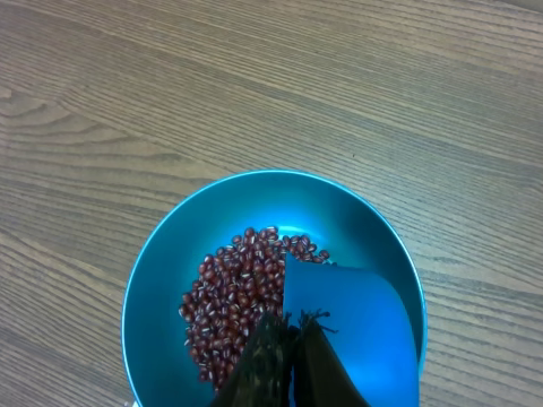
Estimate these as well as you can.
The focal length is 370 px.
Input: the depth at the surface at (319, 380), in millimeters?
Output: about 61 millimeters
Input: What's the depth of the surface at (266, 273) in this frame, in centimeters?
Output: about 25.2 centimeters
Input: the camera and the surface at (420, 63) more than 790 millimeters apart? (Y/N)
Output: N
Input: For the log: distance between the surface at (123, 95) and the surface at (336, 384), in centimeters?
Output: about 35.7 centimeters
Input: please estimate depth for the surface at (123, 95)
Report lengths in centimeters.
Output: about 35.6 centimeters
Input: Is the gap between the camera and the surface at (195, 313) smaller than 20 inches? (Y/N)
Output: Y
